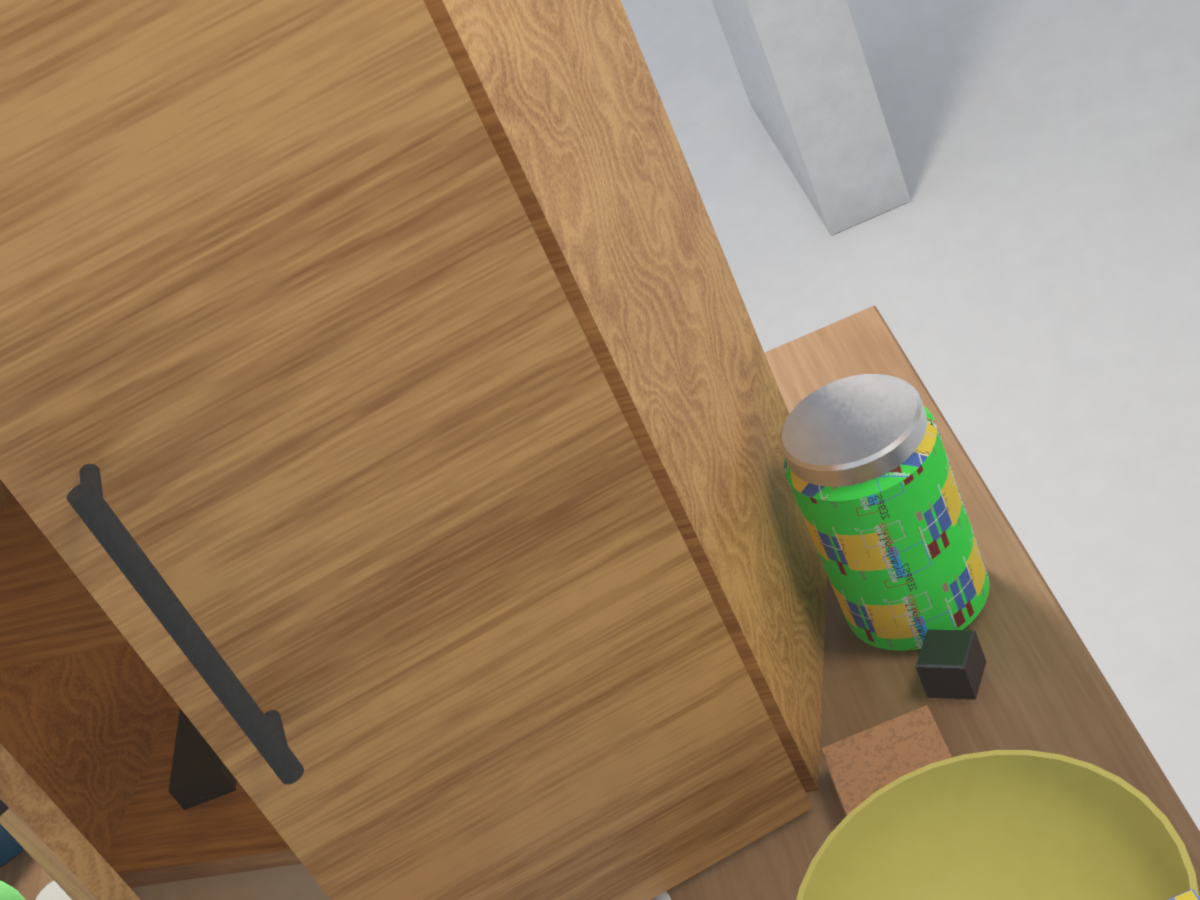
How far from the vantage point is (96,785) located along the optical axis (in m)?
1.04

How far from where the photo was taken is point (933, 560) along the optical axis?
34.72 inches

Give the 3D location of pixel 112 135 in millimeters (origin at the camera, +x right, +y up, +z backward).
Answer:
(-173, 112, -586)

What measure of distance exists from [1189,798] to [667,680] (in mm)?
1312

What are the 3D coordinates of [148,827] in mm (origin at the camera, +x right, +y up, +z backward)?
(-284, -238, -1037)

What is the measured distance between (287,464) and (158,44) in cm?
17.7

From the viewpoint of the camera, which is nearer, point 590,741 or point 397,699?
point 397,699

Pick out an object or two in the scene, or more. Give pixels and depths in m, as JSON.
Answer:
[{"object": "jar", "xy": [884, 510], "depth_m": 0.856}]

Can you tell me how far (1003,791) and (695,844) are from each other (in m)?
0.16

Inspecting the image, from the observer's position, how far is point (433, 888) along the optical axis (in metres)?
0.81

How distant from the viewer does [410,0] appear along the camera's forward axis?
23.47 inches

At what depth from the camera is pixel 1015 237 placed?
2886 millimetres

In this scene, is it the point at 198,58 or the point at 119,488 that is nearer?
the point at 198,58

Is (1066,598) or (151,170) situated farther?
(1066,598)

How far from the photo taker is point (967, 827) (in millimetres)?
790

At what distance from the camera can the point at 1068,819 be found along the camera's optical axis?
30.25 inches

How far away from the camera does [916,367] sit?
8.892ft

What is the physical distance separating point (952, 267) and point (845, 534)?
2.11 meters
